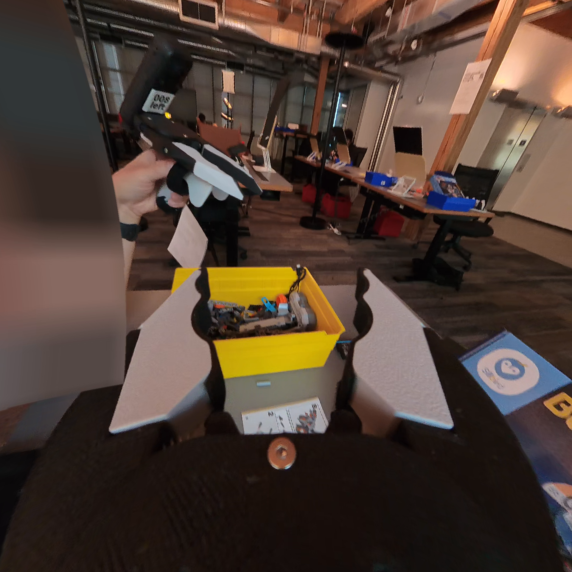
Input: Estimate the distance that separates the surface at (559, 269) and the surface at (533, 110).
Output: Roughly 3.8 m.
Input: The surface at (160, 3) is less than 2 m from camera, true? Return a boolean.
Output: False
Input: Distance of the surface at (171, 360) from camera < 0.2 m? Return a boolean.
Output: True
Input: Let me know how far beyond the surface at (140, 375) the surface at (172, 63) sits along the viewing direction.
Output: Roughly 0.2 m.
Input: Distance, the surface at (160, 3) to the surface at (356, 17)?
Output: Roughly 3.5 m.
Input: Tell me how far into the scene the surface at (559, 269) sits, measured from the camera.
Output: Roughly 3.2 m.
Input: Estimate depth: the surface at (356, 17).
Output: Roughly 4.5 m.
